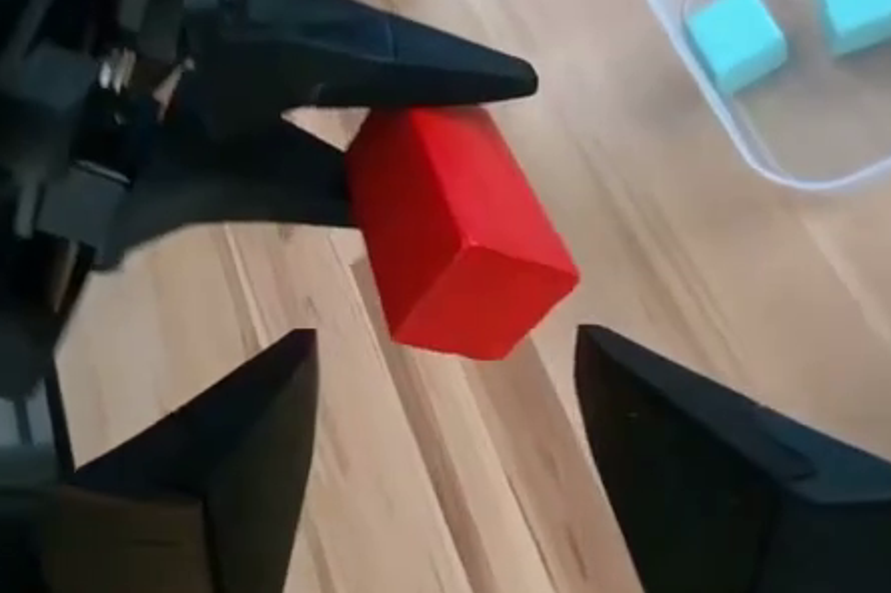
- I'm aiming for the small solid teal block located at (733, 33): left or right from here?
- Right!
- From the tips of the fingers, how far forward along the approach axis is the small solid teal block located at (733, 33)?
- I'd say 0.18m.
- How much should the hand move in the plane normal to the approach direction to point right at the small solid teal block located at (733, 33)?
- You'd move 0.13m to the right and 0.04m up.
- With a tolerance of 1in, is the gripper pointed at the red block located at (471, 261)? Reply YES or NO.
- YES
